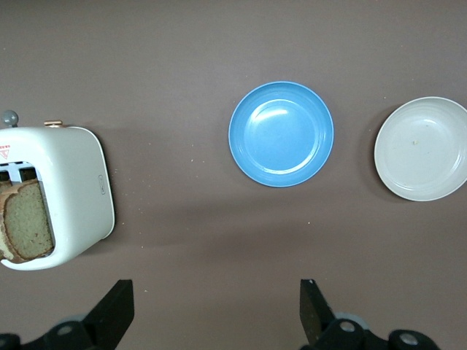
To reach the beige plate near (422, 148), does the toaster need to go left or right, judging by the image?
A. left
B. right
B
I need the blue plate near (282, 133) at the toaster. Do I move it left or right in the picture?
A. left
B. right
A
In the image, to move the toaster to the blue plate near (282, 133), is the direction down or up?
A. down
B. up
B
